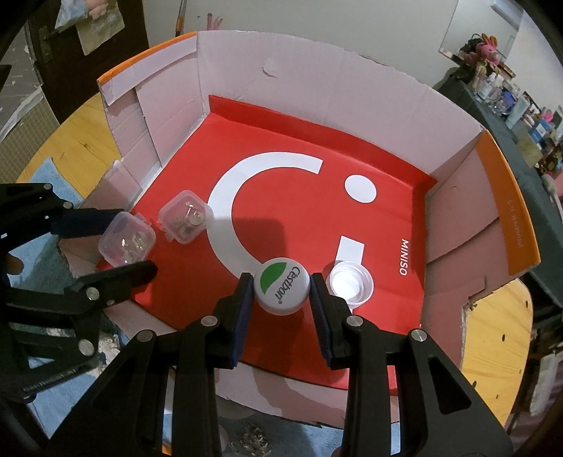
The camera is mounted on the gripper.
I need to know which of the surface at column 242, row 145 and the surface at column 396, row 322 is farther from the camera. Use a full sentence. Of the surface at column 242, row 145 and the surface at column 396, row 322, the one with the larger depth is the surface at column 242, row 145.
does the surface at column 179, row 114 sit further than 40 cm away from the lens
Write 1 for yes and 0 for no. 0
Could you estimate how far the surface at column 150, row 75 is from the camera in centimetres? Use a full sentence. The scene depth at the surface at column 150, row 75 is 11.1 cm.
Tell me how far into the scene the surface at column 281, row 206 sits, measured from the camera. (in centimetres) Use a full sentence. The surface at column 281, row 206 has a depth from the camera of 16.7 cm.
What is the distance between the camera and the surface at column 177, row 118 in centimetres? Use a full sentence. The distance from the camera to the surface at column 177, row 118 is 16.9 cm.
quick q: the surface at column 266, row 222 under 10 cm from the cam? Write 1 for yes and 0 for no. 0
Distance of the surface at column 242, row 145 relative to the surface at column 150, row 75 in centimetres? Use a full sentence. The estimated distance from the surface at column 242, row 145 to the surface at column 150, row 75 is 10.8 cm.
